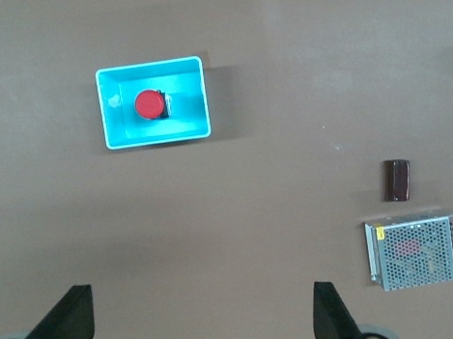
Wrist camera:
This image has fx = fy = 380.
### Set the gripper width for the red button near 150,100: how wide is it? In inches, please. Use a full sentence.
A grasp on the red button near 150,100 requires a jaw opening of about 1.5 in.

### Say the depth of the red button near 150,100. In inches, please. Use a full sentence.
Along the camera's viewing axis, the red button near 150,100 is 19.5 in out.

